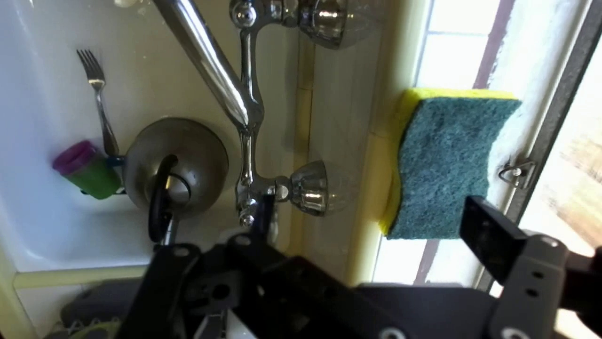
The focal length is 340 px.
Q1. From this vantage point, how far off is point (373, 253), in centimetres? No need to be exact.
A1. About 30 centimetres from the camera.

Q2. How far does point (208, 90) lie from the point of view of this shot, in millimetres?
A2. The depth is 624 millimetres.

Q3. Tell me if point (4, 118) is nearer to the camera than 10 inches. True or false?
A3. False.

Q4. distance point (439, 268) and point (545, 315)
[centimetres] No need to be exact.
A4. 32 centimetres or so.

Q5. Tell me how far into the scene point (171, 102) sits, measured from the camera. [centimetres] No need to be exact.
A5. Roughly 63 centimetres.

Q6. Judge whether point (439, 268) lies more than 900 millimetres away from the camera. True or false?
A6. False.

